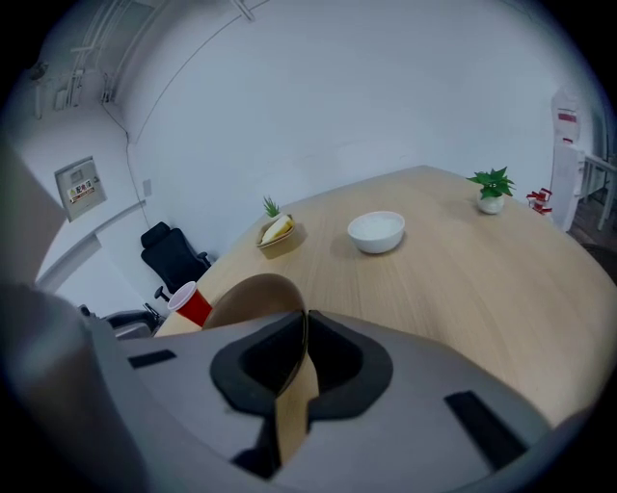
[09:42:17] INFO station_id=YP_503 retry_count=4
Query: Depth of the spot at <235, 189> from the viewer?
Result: 953 mm.
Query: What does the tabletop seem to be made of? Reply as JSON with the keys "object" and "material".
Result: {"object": "tabletop", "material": "wood"}
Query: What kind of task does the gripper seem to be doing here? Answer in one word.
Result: Scooping
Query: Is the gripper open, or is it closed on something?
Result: Closed on a wooden utensil
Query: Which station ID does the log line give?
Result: YP_503
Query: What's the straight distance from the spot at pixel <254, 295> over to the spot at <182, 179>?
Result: 1469 mm.
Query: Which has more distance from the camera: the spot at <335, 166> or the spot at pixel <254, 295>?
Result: The spot at <335, 166>.
